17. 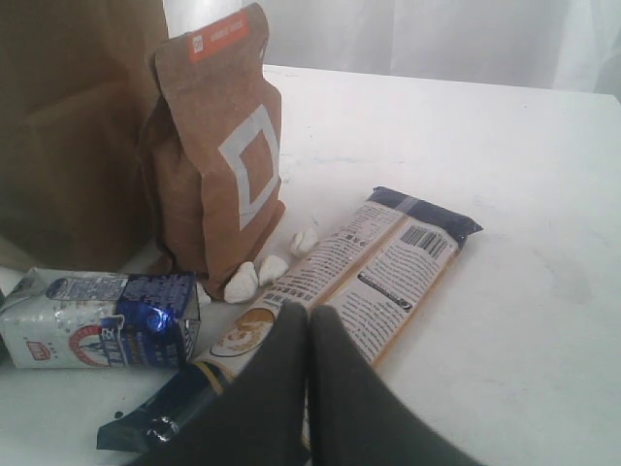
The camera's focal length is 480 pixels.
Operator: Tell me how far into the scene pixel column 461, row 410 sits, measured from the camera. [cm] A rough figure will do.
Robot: 29 centimetres
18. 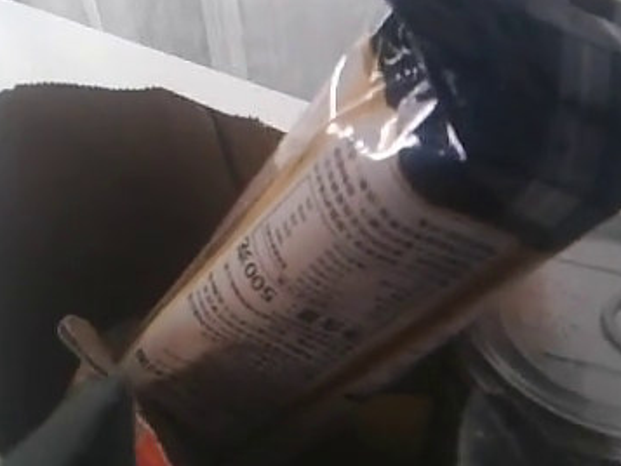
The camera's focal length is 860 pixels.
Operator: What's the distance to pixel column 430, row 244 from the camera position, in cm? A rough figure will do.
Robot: 16 centimetres
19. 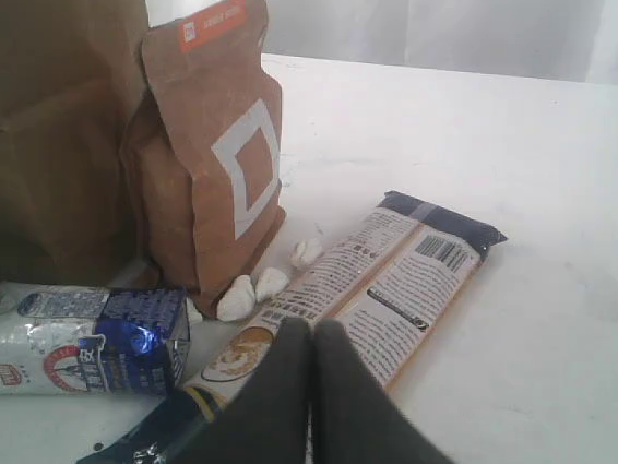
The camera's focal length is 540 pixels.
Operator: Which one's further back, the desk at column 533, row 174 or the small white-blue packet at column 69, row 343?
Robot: the desk
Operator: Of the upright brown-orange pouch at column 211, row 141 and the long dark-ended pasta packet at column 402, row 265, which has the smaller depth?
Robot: the upright brown-orange pouch
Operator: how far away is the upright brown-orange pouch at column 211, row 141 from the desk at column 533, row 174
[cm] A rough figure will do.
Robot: 34 centimetres
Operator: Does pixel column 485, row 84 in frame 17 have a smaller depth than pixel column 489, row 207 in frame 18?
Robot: nope
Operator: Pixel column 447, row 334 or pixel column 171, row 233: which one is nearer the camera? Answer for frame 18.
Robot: pixel column 447, row 334
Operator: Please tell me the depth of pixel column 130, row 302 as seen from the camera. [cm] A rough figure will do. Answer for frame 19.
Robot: 29 centimetres
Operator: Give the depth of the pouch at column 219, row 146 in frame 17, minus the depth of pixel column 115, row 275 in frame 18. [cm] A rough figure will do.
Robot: -7 centimetres
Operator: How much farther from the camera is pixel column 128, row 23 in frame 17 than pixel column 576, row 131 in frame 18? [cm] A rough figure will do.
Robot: 17 centimetres
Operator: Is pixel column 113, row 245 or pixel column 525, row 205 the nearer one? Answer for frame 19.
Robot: pixel column 113, row 245
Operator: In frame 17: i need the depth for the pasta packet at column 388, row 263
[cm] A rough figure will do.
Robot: 35 centimetres
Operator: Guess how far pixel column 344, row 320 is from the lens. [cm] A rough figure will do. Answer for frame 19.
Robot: 32 centimetres
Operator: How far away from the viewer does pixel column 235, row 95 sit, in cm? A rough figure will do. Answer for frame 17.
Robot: 31 centimetres
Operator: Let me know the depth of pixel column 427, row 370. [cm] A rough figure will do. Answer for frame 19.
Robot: 32 centimetres
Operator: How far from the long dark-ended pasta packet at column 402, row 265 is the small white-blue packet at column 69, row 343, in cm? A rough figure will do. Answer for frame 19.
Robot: 21 centimetres
